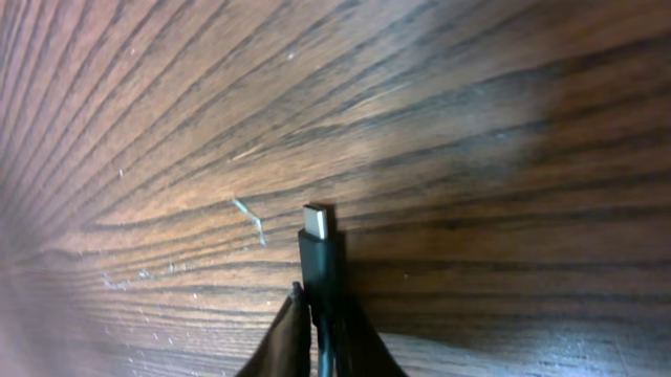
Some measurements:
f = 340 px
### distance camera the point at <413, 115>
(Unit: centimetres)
6.7 centimetres

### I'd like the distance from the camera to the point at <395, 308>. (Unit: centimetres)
8.8 centimetres

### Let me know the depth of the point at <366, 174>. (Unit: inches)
3.1 inches

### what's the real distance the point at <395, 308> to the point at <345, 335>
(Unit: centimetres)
2.2 centimetres

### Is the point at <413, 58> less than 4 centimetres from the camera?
no

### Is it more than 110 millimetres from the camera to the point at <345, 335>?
no

